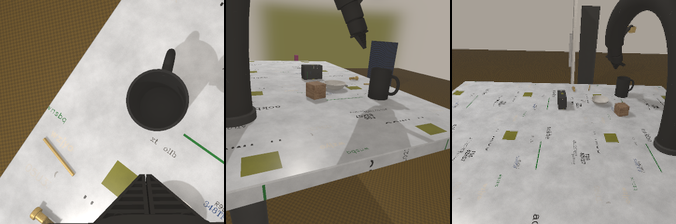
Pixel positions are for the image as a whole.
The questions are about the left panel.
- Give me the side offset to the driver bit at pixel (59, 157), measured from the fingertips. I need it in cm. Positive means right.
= -12.7
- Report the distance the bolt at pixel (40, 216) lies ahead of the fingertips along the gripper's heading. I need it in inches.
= 4.3
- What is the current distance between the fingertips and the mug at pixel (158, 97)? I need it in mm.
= 168
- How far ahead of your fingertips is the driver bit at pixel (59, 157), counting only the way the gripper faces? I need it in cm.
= 15.1
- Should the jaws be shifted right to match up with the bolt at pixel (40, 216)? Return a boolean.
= False
